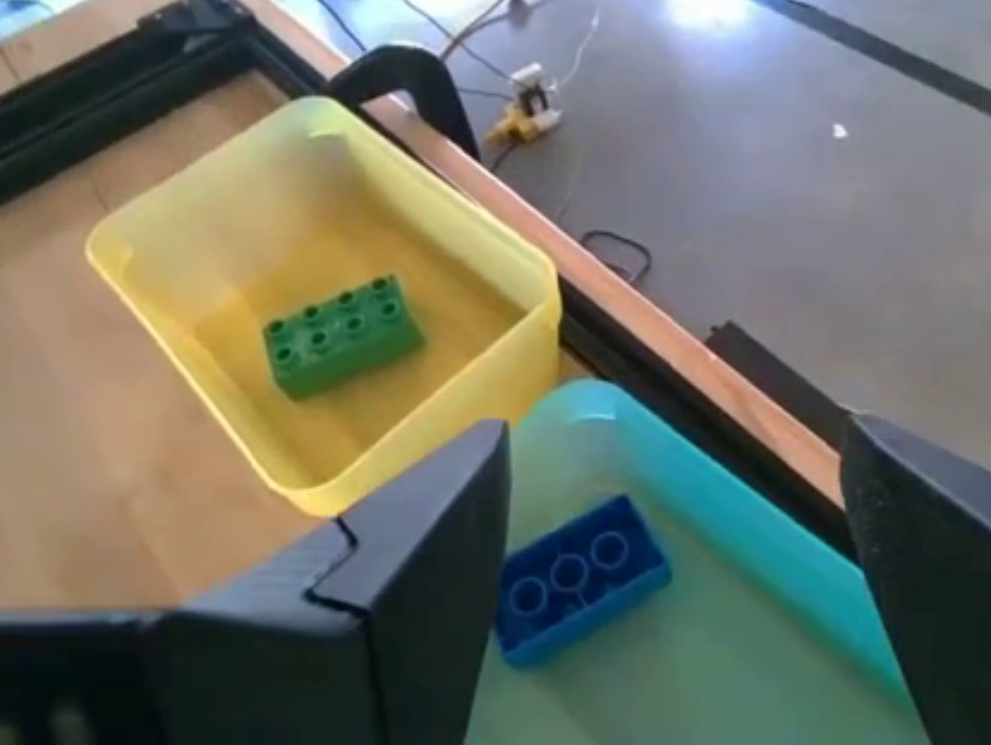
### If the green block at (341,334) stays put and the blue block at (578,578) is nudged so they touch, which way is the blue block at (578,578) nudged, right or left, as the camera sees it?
left

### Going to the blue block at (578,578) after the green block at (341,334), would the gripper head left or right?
right

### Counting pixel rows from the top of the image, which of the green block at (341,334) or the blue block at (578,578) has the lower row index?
the green block

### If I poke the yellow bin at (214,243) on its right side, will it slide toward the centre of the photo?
no

